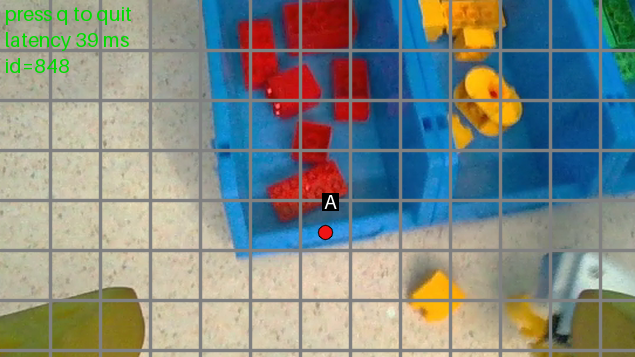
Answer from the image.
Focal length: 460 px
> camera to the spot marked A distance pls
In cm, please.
34.9 cm.
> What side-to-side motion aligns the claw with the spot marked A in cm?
Left by 2.3 cm.
